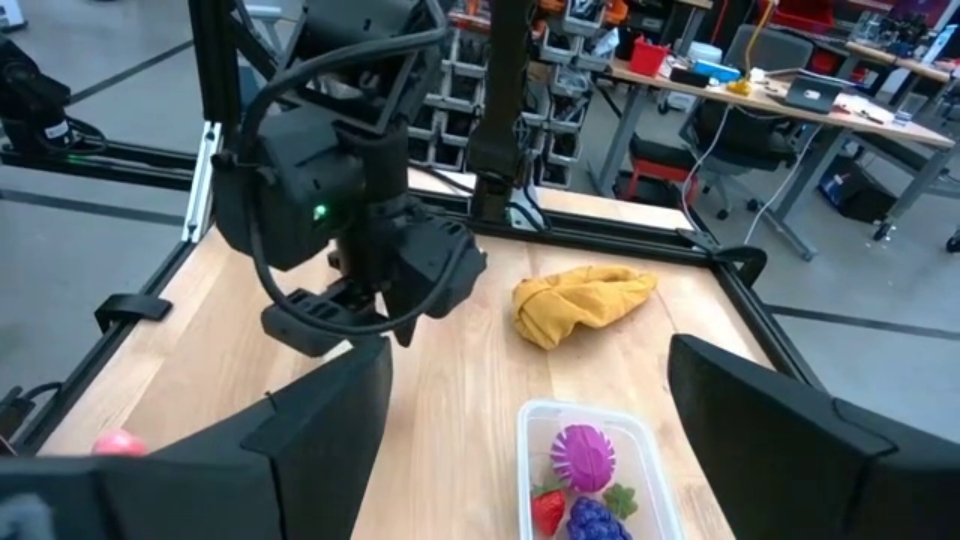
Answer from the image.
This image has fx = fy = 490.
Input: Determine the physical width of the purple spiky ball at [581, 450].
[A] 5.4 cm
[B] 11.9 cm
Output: A
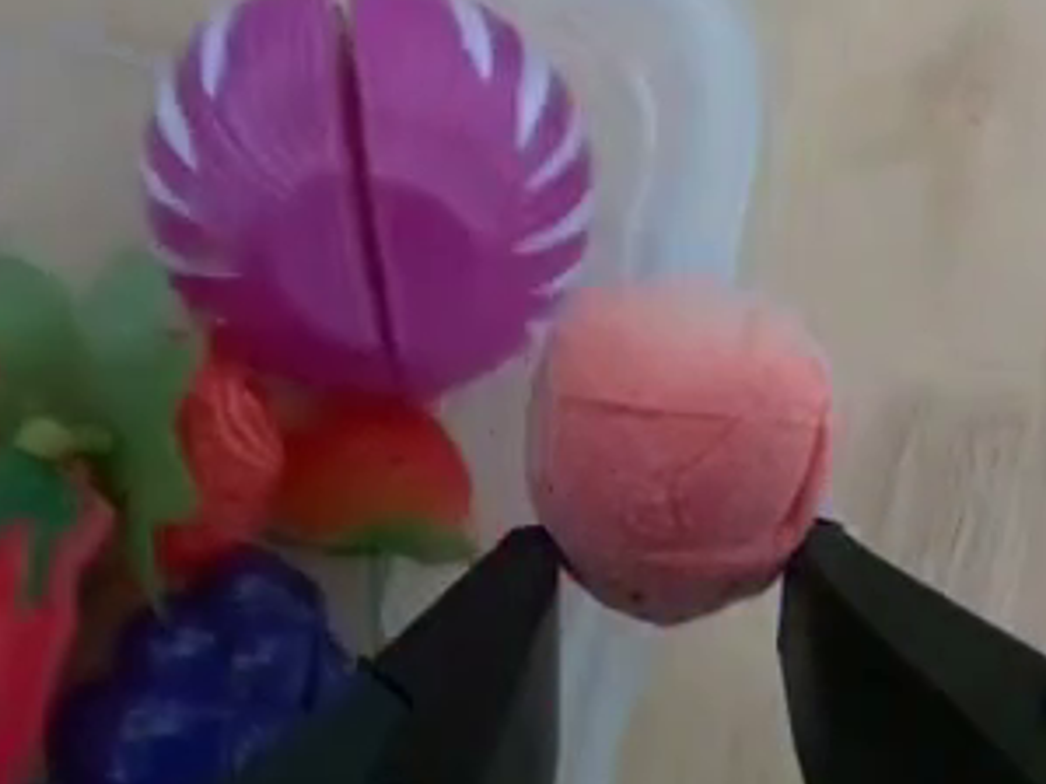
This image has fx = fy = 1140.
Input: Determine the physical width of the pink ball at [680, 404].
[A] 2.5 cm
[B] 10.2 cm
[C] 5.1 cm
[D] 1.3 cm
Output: A
